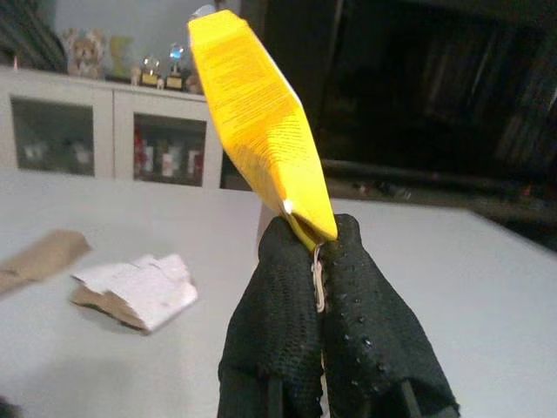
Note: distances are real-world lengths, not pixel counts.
<question>What's the spatial distance between point <91, 50> and point <254, 286>?</question>
<answer>They're about 55 inches apart.</answer>
<question>How far from point <121, 339> is the packet located at <261, 139>?</question>
<answer>~11 inches</answer>
<question>what is distance of the packet located at <261, 139> to the camera</question>
<answer>4 inches.</answer>
<question>Find the distance between point <91, 50> and the camera.</question>
<answer>Around 47 inches.</answer>
<question>Need to know how much deeper point <80, 31> is than point <254, 286>.</question>
<answer>by 44 inches</answer>
<question>Next: point <279, 173> or point <218, 86>, which is closer to the camera?</question>
<answer>Point <279, 173> sits closer.</answer>
<question>What distance is point <232, 131> from the camera at?</question>
<answer>Roughly 5 inches from the viewpoint.</answer>
